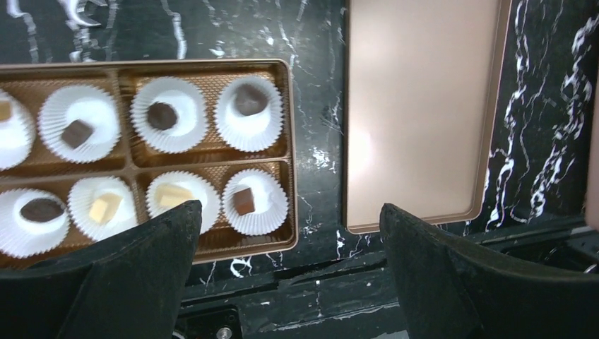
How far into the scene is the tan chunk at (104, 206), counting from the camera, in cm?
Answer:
Measured from the camera, the tan chunk at (104, 206) is 31.5 cm away.
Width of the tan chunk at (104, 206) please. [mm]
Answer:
The estimated width of the tan chunk at (104, 206) is 24 mm.
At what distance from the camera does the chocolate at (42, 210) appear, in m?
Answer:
In this image, the depth of the chocolate at (42, 210) is roughly 0.313 m.
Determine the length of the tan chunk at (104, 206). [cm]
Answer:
End to end, the tan chunk at (104, 206) spans about 3.5 cm.
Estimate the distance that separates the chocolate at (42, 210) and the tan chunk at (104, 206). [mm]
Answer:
The distance from the chocolate at (42, 210) to the tan chunk at (104, 206) is 64 mm.
